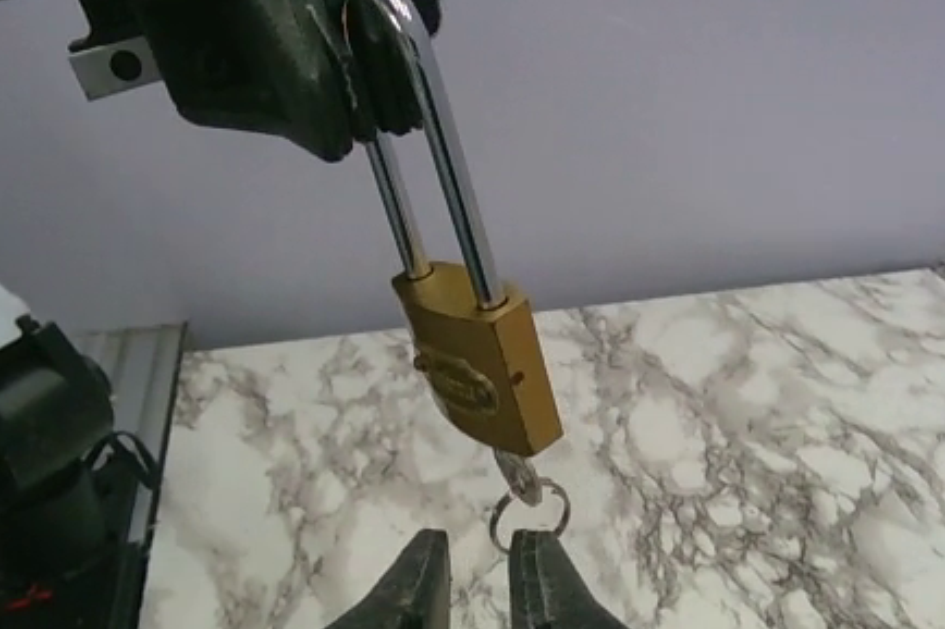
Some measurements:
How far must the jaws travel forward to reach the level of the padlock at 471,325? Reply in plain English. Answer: Still 0.6 inches.
